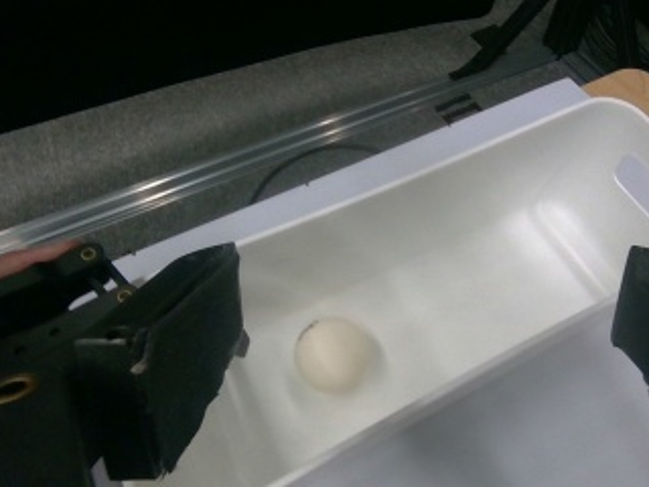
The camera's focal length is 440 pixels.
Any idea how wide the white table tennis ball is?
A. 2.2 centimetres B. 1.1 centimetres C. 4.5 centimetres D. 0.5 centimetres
C
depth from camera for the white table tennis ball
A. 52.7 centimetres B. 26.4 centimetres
B
